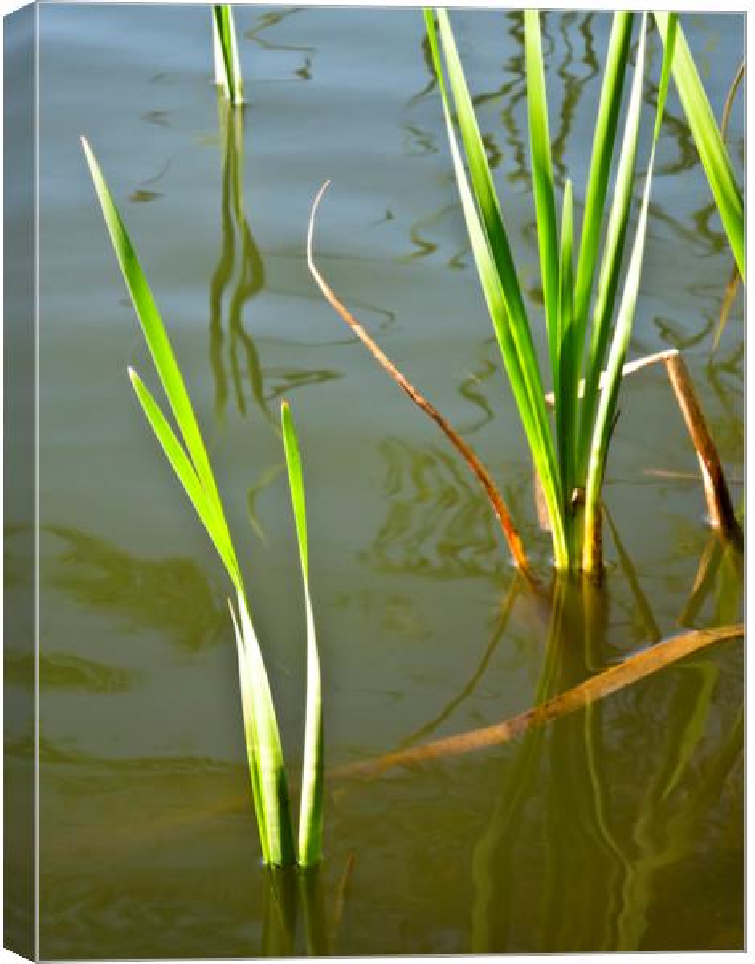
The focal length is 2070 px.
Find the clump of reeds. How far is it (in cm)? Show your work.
Position in the image: (217, 531)
Edges: (82, 138), (314, 858)
Size in the image = √((314 - 82)² + (858 - 138)²) = 756 px
Actual size ≈ 47.7 cm
Depth = focal length · actual size / size in the image = 2070 · 47.7 / 756 = 130.6 cm
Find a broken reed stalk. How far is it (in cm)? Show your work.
Position in the image: (551, 707)
Edges: (336, 778), (741, 627)
Size in the image = √((741 - 336)² + (778 - 627)²) = 432 px
Actual size ≈ 31.6 cm
Depth = focal length · actual size / size in the image = 2070 · 31.6 / 432 = 151.4 cm
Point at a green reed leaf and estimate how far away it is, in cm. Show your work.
Position in the image: (622, 314)
Edges: (588, 569), (670, 15)
Size in the image = √((670 - 588)² + (569 - 15)²) = 560 px
Actual size ≈ 41.4 cm
Depth = focal length · actual size / size in the image = 2070 · 41.4 / 560 = 153.0 cm
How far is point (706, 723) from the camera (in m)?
1.502
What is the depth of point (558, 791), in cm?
144.4
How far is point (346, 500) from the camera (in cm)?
162.8
